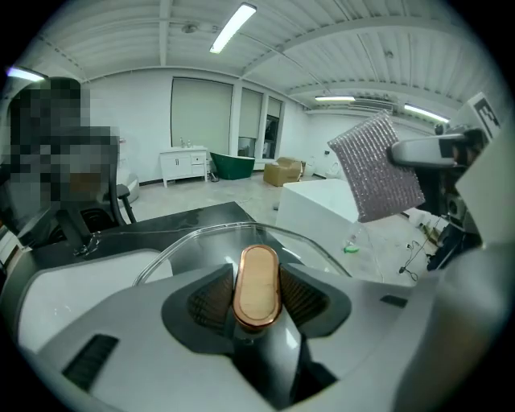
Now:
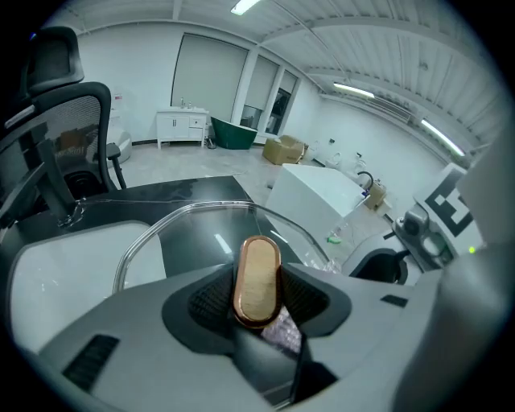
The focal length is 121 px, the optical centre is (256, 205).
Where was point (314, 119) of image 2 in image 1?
[305, 136]
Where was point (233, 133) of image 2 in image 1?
[233, 164]
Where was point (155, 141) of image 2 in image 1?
[161, 180]
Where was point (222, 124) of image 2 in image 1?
[221, 157]
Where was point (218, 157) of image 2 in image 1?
[222, 188]
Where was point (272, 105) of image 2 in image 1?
[264, 132]
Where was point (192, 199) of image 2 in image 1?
[199, 226]
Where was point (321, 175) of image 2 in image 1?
[323, 186]
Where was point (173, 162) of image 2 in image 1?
[180, 199]
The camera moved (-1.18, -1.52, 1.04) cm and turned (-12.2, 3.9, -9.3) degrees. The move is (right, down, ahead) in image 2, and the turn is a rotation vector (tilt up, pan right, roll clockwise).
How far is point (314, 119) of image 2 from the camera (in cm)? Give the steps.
Same point in image 1: (305, 136)
Lens distortion: too large to triangulate
Estimated depth ≈ 393.5 cm
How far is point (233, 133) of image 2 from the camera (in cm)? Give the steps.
Same point in image 1: (233, 164)
Lens distortion: too large to triangulate
Estimated depth ≈ 241.2 cm
